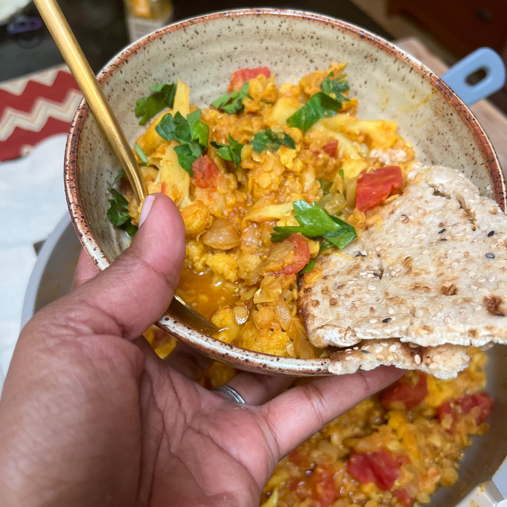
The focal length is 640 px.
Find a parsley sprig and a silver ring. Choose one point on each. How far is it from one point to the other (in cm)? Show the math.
Parsley sprig: pixel (317, 226), depth ≈ 25.3 cm
Silver ring: pixel (230, 393), depth ≈ 27.8 cm
Offset in the image plane ≈ 7.9 cm
Depth offset = 27.8 − 25.3 = 2.5 cm
Total distance = √(offset in the image plane² + depth offset²) = √(7.9² + 2.5²) = 8.3 cm
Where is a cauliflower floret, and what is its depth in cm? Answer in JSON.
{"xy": [265, 340], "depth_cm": 23.8}
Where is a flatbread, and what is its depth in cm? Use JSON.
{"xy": [401, 357], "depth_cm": 21.1}
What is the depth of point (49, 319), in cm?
21.0
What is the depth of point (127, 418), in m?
0.216
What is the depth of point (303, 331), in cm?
23.9
